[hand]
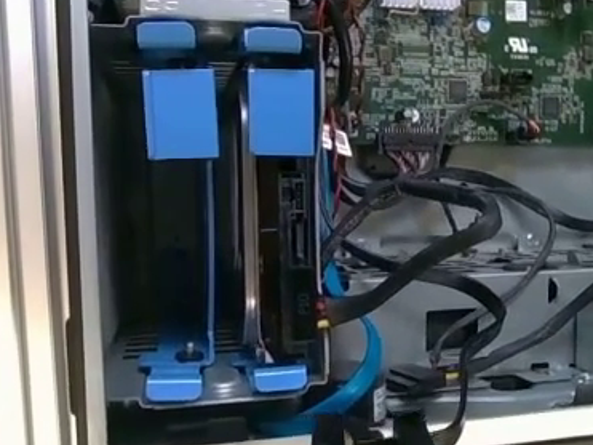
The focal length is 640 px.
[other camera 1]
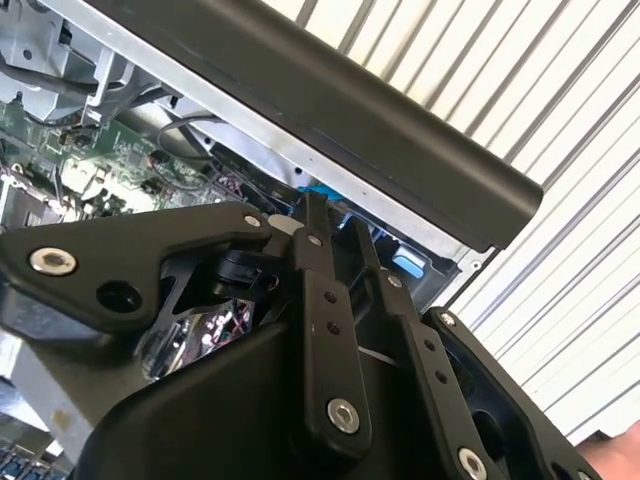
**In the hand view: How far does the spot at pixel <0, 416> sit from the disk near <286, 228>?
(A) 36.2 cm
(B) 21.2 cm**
B

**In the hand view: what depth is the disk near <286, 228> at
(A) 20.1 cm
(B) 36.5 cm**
A

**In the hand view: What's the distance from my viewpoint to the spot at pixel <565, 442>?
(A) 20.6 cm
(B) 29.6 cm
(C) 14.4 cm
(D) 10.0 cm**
A

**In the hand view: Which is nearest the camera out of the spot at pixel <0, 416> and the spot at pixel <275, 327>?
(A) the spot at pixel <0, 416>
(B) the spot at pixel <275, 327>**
B

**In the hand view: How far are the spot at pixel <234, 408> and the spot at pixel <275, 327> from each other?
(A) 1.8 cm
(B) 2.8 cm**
B

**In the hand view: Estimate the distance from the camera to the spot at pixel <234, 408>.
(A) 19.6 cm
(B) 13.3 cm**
A

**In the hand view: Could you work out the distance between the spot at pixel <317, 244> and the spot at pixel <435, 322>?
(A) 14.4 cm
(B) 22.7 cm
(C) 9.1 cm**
C

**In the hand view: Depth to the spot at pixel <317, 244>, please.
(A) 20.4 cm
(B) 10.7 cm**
A

